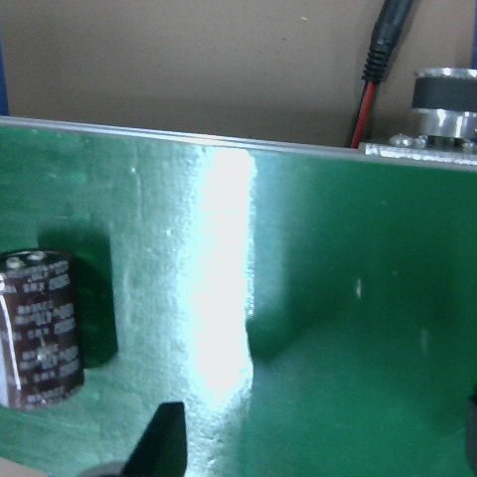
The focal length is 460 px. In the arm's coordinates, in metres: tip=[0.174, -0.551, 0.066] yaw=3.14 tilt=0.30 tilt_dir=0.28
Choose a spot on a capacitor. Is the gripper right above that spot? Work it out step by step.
Capacitor: at (26, 293)
Spot straight below the gripper: (323, 408)
Gap right in the image ≈ -0.097 m
Gap up in the image ≈ 0.043 m
Image right, in the arm's axes = (cos(yaw), sin(yaw)) = (cos(3.14), sin(3.14)) = (-1.000, 0.002)
Image up, in the arm's axes = (-sin(yaw), cos(yaw)) = (-0.002, -1.000)
Move = gap right × image right + gap up × image up = -0.097 × (-1.000, 0.002) + 0.043 × (-0.002, -1.000) = (0.097, -0.043) m
New position = tip + move = (0.174, -0.551) + (0.097, -0.043) = (0.271, -0.594) m
Distance to move = √(0.097² + (-0.043)²) = 0.106 m
Lined up (within 0.02 m)? 0.106 ≥ 0.02, so no
